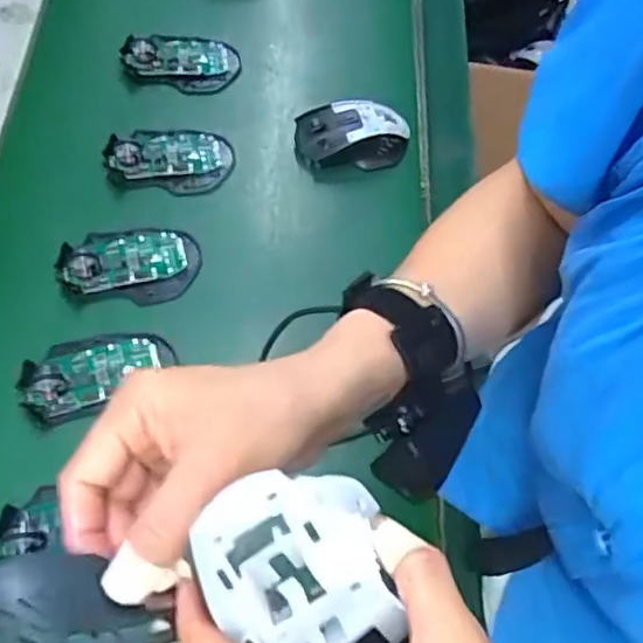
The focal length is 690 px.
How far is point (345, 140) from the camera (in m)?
0.662
